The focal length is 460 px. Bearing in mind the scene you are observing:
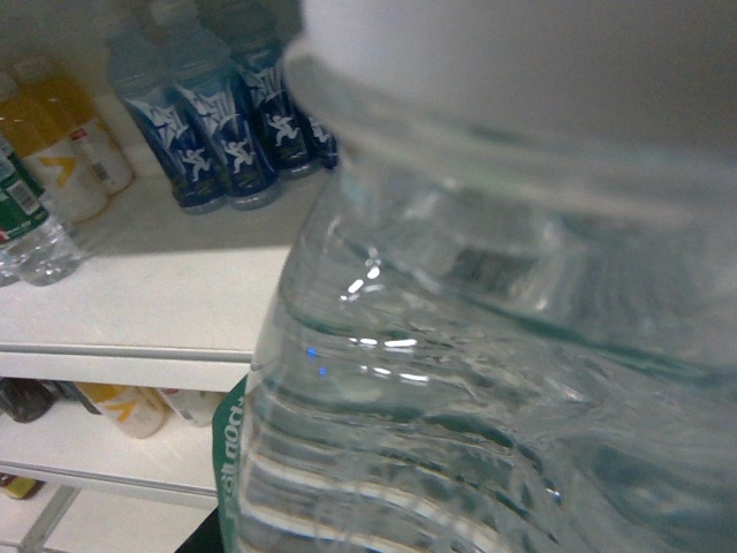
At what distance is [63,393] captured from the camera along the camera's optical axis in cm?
81.7

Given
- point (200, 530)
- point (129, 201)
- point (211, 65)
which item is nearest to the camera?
point (200, 530)

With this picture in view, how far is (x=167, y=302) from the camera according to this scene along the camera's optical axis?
43.8cm

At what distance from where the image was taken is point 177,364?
0.384 m

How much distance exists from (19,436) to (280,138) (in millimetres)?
693

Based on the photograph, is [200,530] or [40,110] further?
[40,110]

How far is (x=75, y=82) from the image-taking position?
1.951 feet

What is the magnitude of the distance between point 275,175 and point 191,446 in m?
0.424

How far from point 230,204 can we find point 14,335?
0.256 metres

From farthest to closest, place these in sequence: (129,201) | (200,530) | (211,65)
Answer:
(129,201) > (211,65) > (200,530)

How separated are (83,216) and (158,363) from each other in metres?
0.339

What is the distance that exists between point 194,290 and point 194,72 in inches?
8.38

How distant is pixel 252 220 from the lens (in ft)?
1.707

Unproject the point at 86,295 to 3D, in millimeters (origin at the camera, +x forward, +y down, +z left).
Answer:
(480, 7, 307)

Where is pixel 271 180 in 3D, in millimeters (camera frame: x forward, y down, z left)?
(531, -126, 124)

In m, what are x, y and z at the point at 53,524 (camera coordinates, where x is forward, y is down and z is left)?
(0.928, 0.480, 0.660)

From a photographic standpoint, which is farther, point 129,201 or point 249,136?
point 129,201

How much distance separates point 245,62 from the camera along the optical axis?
0.474 meters

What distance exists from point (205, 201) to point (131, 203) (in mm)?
157

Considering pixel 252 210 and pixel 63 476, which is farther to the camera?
pixel 63 476

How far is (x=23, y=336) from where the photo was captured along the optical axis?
44.7 cm

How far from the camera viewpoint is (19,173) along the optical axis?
1.558ft

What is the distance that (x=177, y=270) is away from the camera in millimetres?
477
